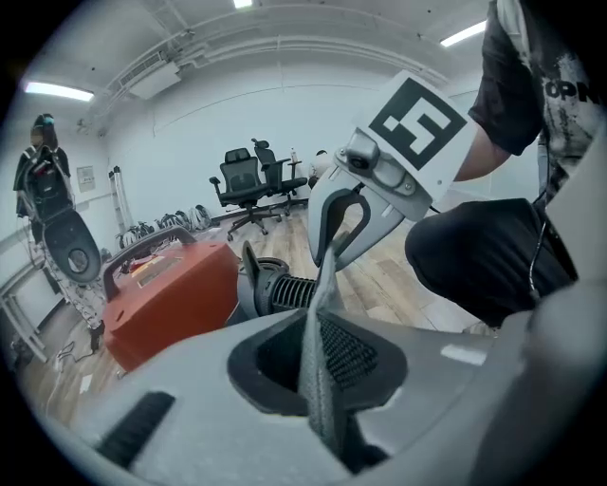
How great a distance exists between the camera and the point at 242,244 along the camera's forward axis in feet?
4.180

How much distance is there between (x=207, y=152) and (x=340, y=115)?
2.492 m

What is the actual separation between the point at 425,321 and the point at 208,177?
10.395 feet

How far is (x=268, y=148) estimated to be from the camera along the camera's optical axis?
217.5 centimetres

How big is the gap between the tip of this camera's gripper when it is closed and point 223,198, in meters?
1.490

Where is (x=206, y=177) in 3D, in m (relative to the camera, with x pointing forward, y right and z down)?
(2.152, -1.824, -1.134)

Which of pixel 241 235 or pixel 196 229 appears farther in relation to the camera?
pixel 196 229

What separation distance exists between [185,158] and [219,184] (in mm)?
864

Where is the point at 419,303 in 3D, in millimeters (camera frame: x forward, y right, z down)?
(463, 453, 257)

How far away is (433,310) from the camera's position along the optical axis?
410mm

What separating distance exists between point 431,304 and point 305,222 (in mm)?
1318

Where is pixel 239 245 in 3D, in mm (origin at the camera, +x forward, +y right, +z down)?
(1272, -638, 53)

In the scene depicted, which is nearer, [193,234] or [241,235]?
[241,235]

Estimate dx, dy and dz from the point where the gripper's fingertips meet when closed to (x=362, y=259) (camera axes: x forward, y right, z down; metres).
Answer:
(0.694, 0.317, 0.063)

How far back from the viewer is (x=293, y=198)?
2.598 metres

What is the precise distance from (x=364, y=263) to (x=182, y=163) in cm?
326.0

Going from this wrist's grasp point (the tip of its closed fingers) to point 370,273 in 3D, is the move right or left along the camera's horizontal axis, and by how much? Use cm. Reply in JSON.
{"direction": "right", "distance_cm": 31.2}

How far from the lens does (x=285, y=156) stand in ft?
7.463

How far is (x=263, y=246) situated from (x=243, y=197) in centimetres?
55.1

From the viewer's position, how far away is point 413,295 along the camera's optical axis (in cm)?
50.6

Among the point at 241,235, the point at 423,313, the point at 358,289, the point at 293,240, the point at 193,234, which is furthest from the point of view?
the point at 193,234

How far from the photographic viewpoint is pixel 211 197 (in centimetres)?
230.8

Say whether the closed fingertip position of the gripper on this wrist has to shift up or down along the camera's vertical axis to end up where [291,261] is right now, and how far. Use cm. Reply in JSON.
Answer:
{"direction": "down", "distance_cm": 8.5}

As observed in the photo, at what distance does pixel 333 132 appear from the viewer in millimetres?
2215

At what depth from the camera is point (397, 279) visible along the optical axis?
610 millimetres

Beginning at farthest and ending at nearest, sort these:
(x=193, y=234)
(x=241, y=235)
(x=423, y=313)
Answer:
(x=193, y=234), (x=241, y=235), (x=423, y=313)

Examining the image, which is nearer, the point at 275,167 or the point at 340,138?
the point at 275,167
